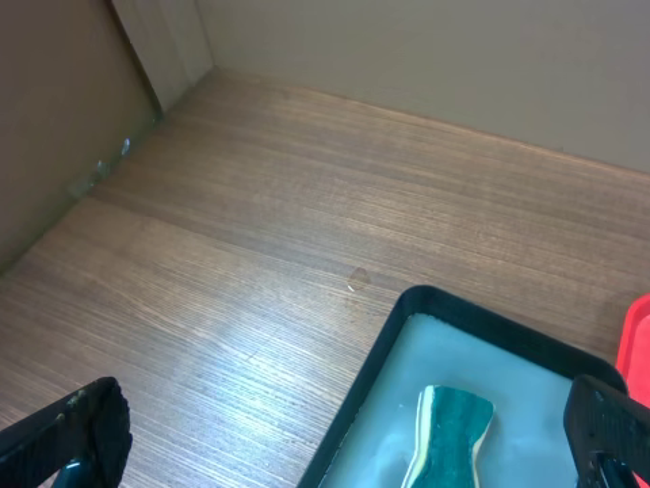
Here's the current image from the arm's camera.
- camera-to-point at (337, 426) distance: 346 mm.
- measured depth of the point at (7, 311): 465 mm.
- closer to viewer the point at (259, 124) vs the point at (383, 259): The point at (383, 259).
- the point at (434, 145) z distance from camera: 544 mm.
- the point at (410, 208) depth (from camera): 490 mm.
